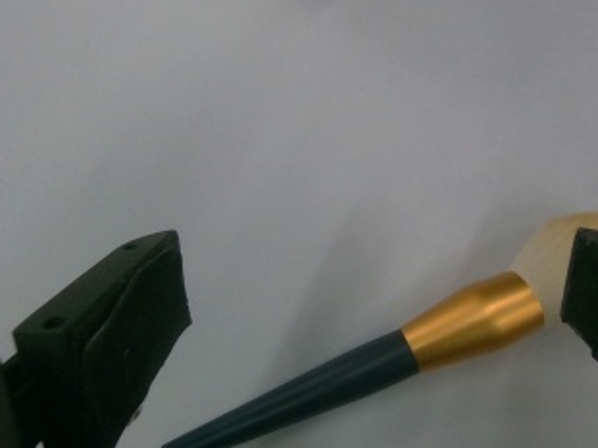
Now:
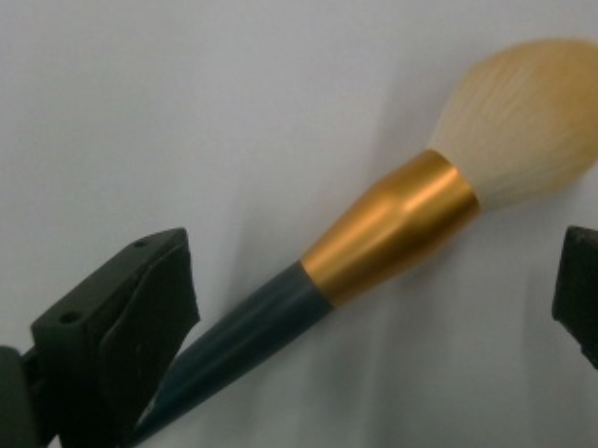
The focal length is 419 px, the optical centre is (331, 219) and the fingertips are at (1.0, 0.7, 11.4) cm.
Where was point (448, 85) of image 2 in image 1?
[530, 227]
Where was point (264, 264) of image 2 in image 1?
[364, 327]
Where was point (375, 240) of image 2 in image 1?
[462, 326]
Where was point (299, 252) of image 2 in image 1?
[400, 323]
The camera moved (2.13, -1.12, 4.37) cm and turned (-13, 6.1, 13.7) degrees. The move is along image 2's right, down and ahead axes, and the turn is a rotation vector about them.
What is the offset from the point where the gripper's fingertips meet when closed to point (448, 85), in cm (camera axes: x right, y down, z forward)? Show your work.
Match in image 1: (530, 227)
Lens distortion: small
With the camera's turn undone = (530, 227) rotated by (13, -6.1, -13.7) degrees = (469, 91)
Parallax in x = 469 - 448 = 21 px
Pixels from centre = 469 - 331 = 138 px
Depth = (focal length · move right - pixels from centre · move ahead) / parallax = (419 · 2.13 - 138 · 4.37) / 21 = (892.47 - 603.06) / 21 = 289.41 / 21 = 13.8 cm
Right of the camera = (x - centre x) · depth / focal length = (448 - 331) · 13.8 / 419 = 3.9 cm
Down from the camera = (y - centre y) · depth / focal length = (85 - 219) · 13.8 / 419 = -4.4 cm
Offset = (right, down, depth) - fingertips = (3.9, -4.4, 13.8) - (1.0, 0.7, 11.4) = (2.9, -5.1, 2.4) cm
Between the fingers? no
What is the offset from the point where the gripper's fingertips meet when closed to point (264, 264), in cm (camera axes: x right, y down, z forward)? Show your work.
Match in image 1: (364, 327)
Lens distortion: small
With the camera's turn undone = (364, 327) rotated by (13, -6.1, -13.7) degrees = (332, 225)
Parallax in x = 332 - 264 = 68 px
Pixels from centre = 332 - 331 = 1 px
Depth = (focal length · move right - pixels from centre · move ahead) / parallax = (419 · 2.13 - 1 · 4.37) / 68 = (892.47 - 4.37) / 68 = 888.1 / 68 = 13.1 cm
Right of the camera = (x - centre x) · depth / focal length = (264 - 331) · 13.1 / 419 = -2.1 cm
Down from the camera = (y - centre y) · depth / focal length = (264 - 219) · 13.1 / 419 = 1.4 cm
Offset = (right, down, depth) - fingertips = (-2.1, 1.4, 13.1) - (1.0, 0.7, 11.4) = (-3.1, 0.7, 1.7) cm
Between the fingers? maybe
